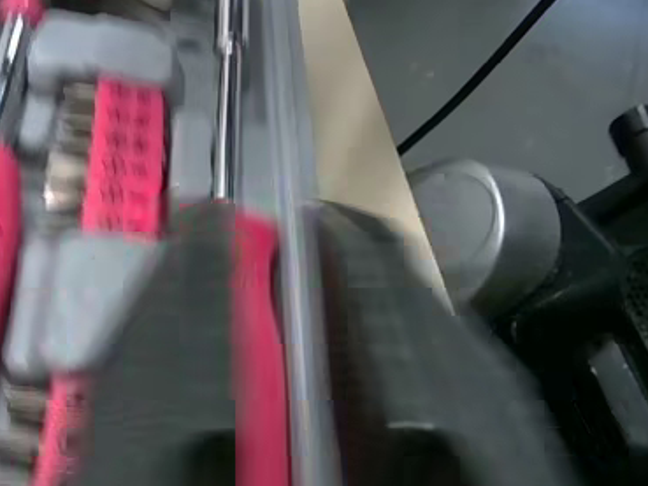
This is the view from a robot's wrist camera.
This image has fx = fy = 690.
Q1. How far away from the viewer does the surface at (252,79) sit? Give it in m.
A1. Approx. 0.164 m

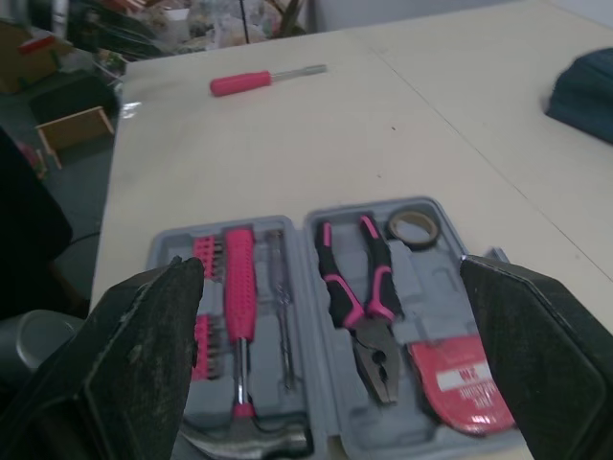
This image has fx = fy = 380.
Q2. How far away from the viewer does the surface at (479,283) sit? Give it in m.
A2. Approx. 0.092 m

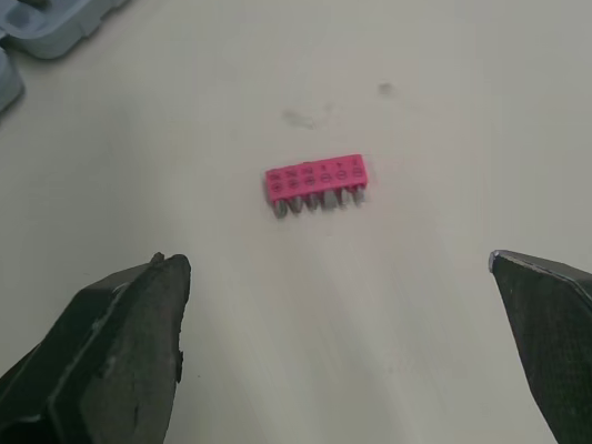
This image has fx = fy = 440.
Q3. How far away from the viewer does the surface at (124,310) sit? Give it in m.
A3. Approx. 0.067 m

